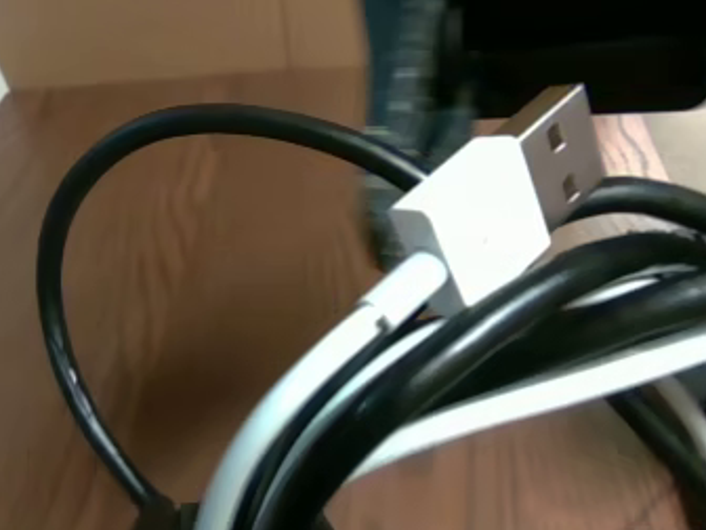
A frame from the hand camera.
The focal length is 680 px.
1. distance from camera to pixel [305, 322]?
About 22.9 inches from the camera.
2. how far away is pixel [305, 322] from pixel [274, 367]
Around 2.1 inches, point to point.
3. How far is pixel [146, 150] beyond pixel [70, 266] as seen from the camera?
Depth difference is 5.8 inches.
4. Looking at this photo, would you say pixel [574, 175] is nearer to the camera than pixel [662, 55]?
yep
